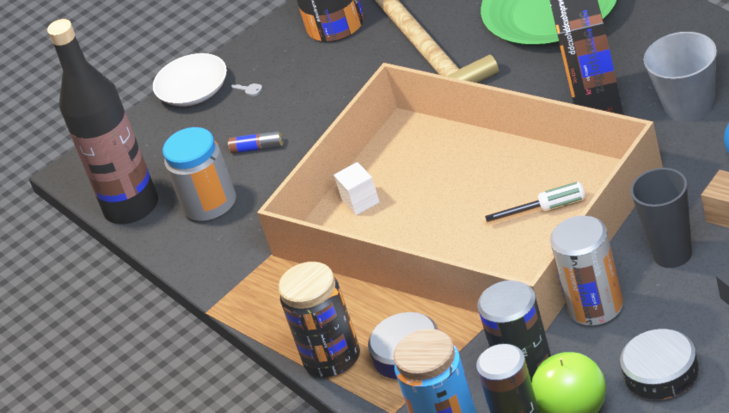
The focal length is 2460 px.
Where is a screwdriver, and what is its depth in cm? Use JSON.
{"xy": [546, 200], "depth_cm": 301.7}
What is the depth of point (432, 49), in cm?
329.3
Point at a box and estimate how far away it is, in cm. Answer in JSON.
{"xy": [586, 54], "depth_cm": 305.5}
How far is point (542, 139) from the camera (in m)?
3.131
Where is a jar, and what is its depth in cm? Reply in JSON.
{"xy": [431, 373], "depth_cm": 268.1}
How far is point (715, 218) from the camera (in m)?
2.941
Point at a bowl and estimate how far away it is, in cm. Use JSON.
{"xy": [190, 79], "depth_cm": 340.7}
